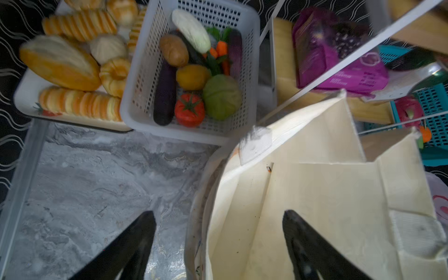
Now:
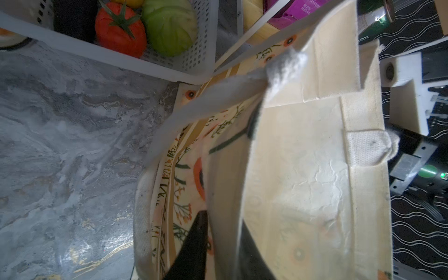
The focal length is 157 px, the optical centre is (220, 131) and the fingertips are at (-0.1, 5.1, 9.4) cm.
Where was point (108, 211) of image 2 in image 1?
[174, 242]
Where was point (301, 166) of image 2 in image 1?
[346, 233]
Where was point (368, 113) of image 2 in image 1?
[412, 195]
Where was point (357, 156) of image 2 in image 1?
[403, 240]
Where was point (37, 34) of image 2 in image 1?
[147, 129]
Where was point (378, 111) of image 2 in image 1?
[425, 195]
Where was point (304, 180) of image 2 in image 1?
[350, 250]
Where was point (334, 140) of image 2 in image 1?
[377, 214]
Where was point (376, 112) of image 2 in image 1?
[423, 196]
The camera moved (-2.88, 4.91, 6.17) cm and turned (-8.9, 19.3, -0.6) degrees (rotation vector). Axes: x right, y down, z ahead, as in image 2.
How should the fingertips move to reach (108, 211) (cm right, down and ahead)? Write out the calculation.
In image 1: (174, 242)
Lens distortion: small, but non-square pixels can throw off triangulation
Depth ≈ 26.3 cm
Right of the camera ≈ -18.8 cm
Down from the camera ≈ 12.7 cm
From the fingertips = (right, down, depth) - fingertips = (-18.8, 12.7, 26.3) - (-0.1, 5.1, 9.4) = (-18.7, 7.6, 16.9) cm
Would closing now pinch that exact spot? no
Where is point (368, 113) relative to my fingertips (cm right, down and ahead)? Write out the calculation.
In image 1: (412, 195)
Lens distortion: small
Corrected for the turn = (412, 195) rotated by (8.9, -19.3, 0.6) degrees = (311, 157)
Shift in x = 311 - 368 = -57 px
Pixels from centre = 311 - 220 = 91 px
Depth = (focal length * move right - pixels from centre * move ahead) / shift = (157 * (-2.88) - 91 * 6.17) / (-57) = (-452.16 - 561.47) / (-57) = -1013.63 / (-57) = 17.8 cm
Right of the camera ≈ 16.9 cm
Down from the camera ≈ -1.9 cm
From the fingertips = (right, down, depth) - fingertips = (16.9, -1.9, 17.8) - (-0.1, 5.1, 9.4) = (17.0, -7.0, 8.4) cm
Would closing now pinch that exact spot? no
